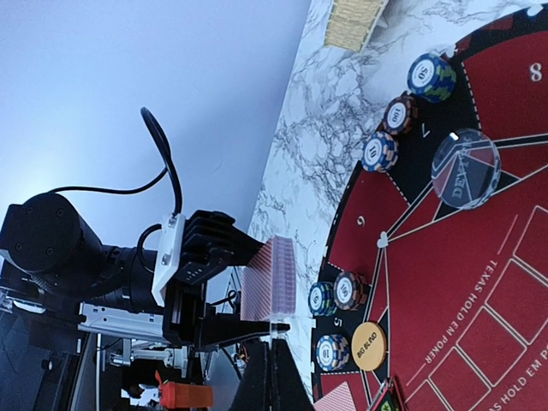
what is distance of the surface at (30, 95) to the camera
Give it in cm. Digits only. 51.3
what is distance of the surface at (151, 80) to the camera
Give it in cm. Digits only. 58.0
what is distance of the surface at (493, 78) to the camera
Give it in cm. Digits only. 16.5
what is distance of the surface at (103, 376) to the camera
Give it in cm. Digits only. 82.1
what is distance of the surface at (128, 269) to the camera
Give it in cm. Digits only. 21.7
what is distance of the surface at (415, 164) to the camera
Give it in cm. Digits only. 24.2
